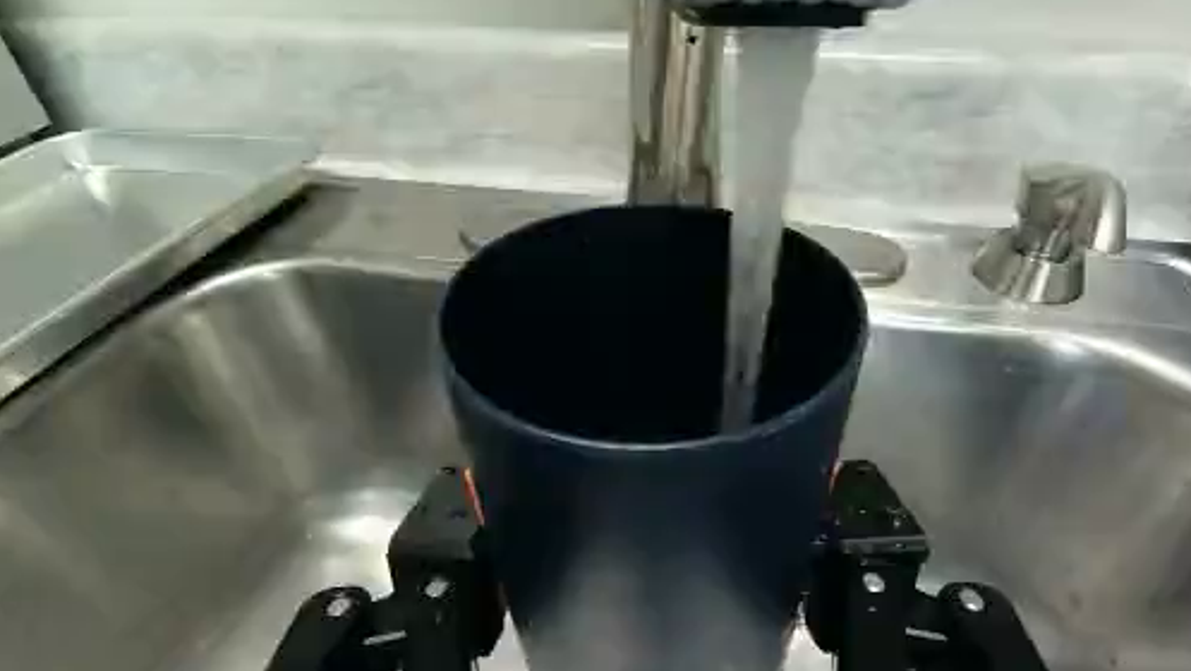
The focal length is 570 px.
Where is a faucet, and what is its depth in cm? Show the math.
Location: (1072, 207)
Opposite edges: (1022, 301), (1094, 171)
Size in the image = √((1094 - 1022)² + (301 - 171)²) = 149 px
Physical size ≈ 6.8 cm
Depth = focal length × physical size / size in the image = 570 × 6.8 / 149 = 26.0 cm
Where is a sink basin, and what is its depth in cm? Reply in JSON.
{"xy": [1132, 458], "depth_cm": 27.1}
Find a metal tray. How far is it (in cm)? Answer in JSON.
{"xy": [22, 255], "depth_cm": 34.2}
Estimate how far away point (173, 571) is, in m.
0.318
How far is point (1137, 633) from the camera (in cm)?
28.7
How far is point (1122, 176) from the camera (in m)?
0.341
